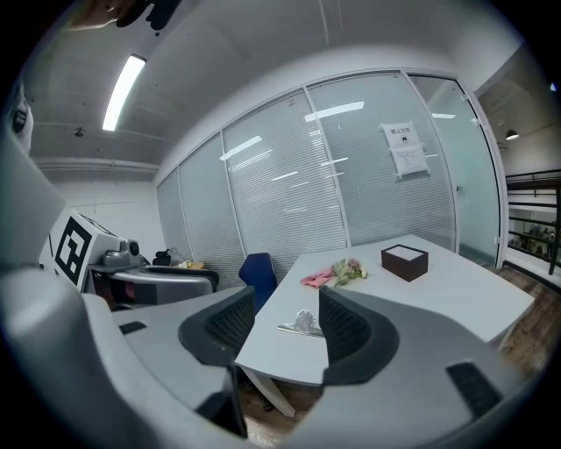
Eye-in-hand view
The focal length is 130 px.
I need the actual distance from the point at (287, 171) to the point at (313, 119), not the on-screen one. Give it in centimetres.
They're about 55.3 cm apart.
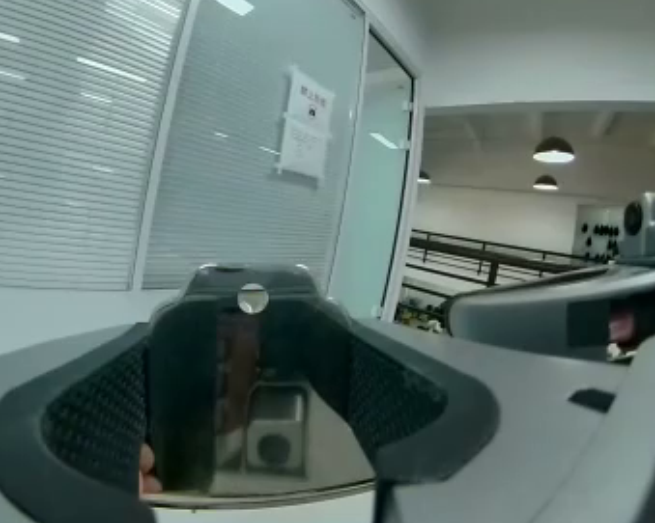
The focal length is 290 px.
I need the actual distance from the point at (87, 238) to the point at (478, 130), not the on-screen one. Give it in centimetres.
They're about 532.3 cm apart.
